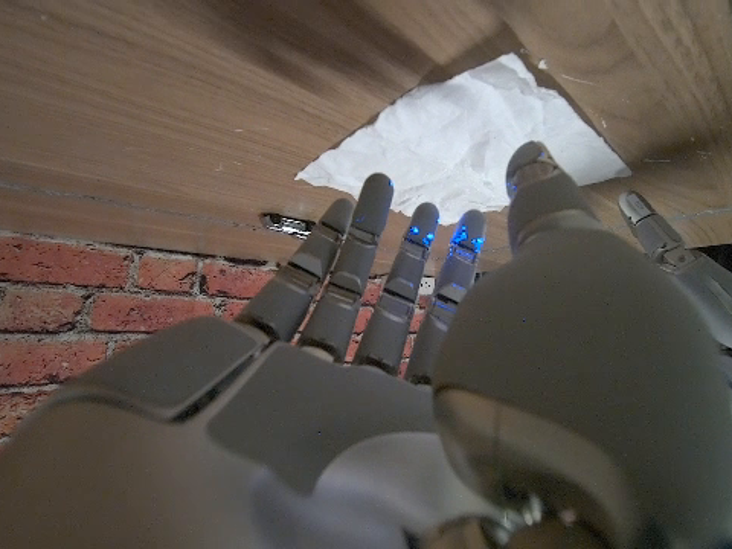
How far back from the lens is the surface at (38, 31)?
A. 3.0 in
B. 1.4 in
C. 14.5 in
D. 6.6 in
D
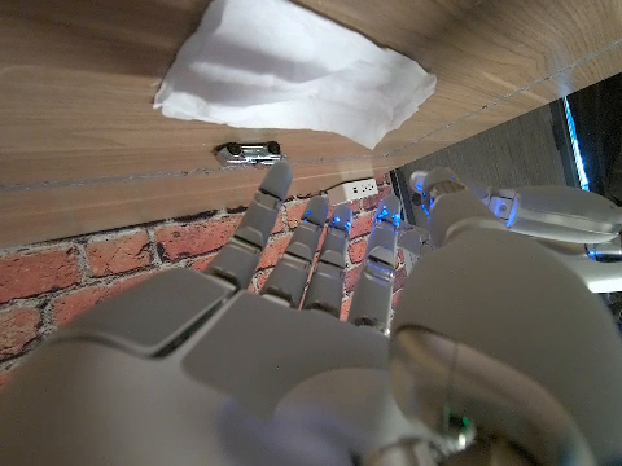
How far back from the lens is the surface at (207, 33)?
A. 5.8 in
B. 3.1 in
A
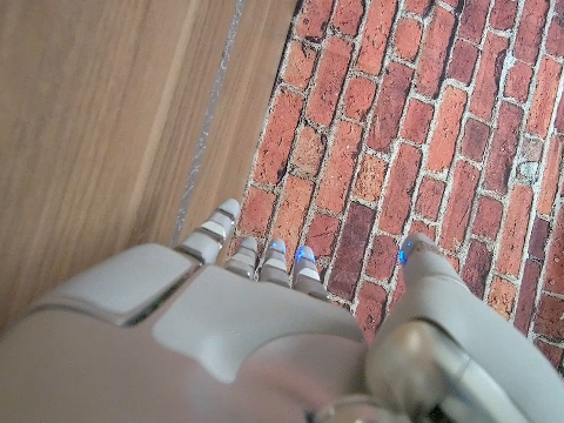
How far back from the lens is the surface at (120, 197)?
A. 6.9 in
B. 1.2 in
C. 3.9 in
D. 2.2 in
A
